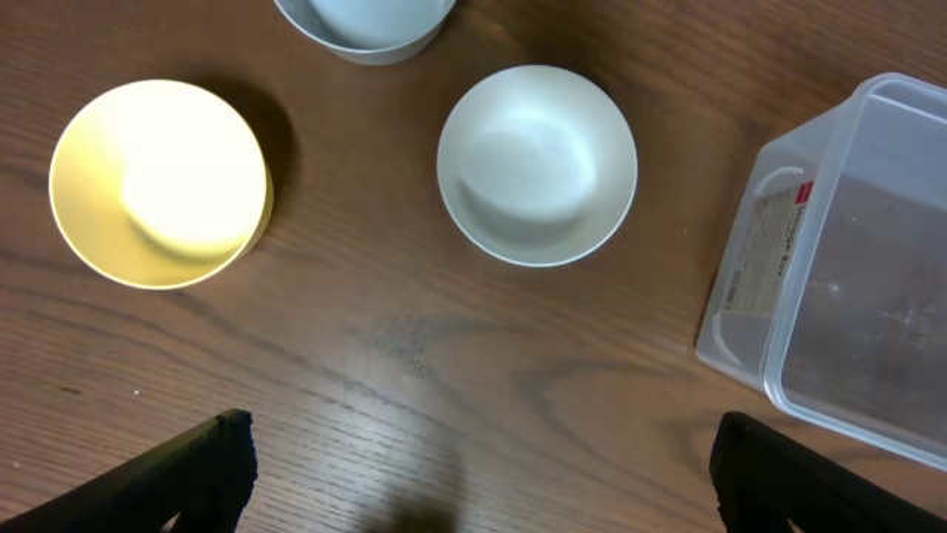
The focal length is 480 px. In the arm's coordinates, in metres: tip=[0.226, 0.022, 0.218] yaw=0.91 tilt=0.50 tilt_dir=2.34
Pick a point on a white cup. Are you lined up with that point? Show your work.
White cup: at (373, 31)
Where the gripper would land: (447, 332)
Gap right in the picture ≈ -0.054 m
Gap up in the picture ≈ 0.203 m
Picture right, in the arm's axes = (cos(yaw), sin(yaw)) = (cos(0.91), sin(0.91)) = (0.614, 0.790)
Picture up, in the arm's axes = (-sin(yaw), cos(yaw)) = (-0.790, 0.614)
Move = gap right · picture right + gap up · picture up = -0.054 · (0.614, 0.790) + 0.203 · (-0.790, 0.614) = (-0.194, 0.082) m
New position = tip + move = (0.226, 0.022) + (-0.194, 0.082) = (0.032, 0.104) m
Length of the move = √((-0.194)² + 0.082²) = 0.211 m
Lined up (within 0.02 m)? 0.211 ≥ 0.02, so no
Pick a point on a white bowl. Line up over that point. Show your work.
White bowl: at (537, 157)
Where the gripper would land: (447, 332)
Gap right in the picture ≈ 0.060 m
Gap up in the picture ≈ 0.119 m
Picture right, in the arm's axes = (cos(yaw), sin(yaw)) = (cos(0.91), sin(0.91)) = (0.614, 0.790)
Picture up, in the arm's axes = (-sin(yaw), cos(yaw)) = (-0.790, 0.614)
Move = gap right · picture right + gap up · picture up = 0.060 · (0.614, 0.790) + 0.119 · (-0.790, 0.614) = (-0.057, 0.120) m
New position = tip + move = (0.226, 0.022) + (-0.057, 0.120) = (0.169, 0.142) m
Length of the move = √((-0.057)² + 0.120²) = 0.133 m
Lined up before the move (within 0.02 m)? 0.133 ≥ 0.02, so no
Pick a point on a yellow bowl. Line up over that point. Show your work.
Yellow bowl: at (159, 176)
Where the gripper would land: (447, 332)
Gap right in the picture ≈ -0.189 m
Gap up in the picture ≈ 0.099 m
Picture right, in the arm's axes = (cos(yaw), sin(yaw)) = (cos(0.91), sin(0.91)) = (0.614, 0.790)
Picture up, in the arm's axes = (-sin(yaw), cos(yaw)) = (-0.790, 0.614)
Move = gap right · picture right + gap up · picture up = -0.189 · (0.614, 0.790) + 0.099 · (-0.790, 0.614) = (-0.194, -0.089) m
New position = tip + move = (0.226, 0.022) + (-0.194, -0.089) = (0.032, -0.067) m
Length of the move = √((-0.194)² + (-0.089)²) = 0.213 m
Lined up before the move (within 0.02 m)? 0.213 ≥ 0.02, so no
